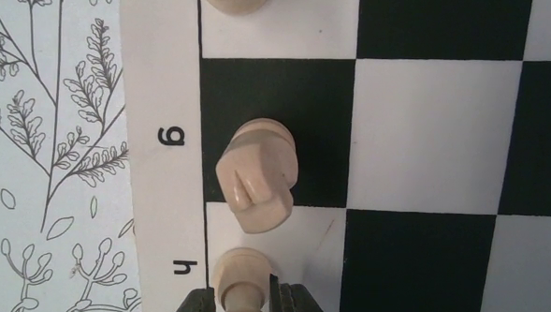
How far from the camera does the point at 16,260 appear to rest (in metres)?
0.114

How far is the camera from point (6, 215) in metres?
0.111

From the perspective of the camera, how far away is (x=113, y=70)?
0.331 feet

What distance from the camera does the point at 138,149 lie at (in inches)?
4.06

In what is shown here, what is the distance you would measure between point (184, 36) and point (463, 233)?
0.281 ft

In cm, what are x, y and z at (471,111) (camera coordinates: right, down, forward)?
(4.6, -1.0, 9.9)

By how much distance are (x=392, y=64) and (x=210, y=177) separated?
52 millimetres

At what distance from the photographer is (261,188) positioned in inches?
2.59

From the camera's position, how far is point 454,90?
0.098 meters

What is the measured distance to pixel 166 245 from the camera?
10.9 cm

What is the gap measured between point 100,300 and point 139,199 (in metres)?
0.037

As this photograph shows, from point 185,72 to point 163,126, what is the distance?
1.5cm

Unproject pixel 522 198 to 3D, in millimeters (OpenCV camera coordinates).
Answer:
(60, 10, 103)

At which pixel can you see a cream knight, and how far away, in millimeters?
(259, 177), 66 millimeters

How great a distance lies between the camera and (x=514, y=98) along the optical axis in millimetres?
98
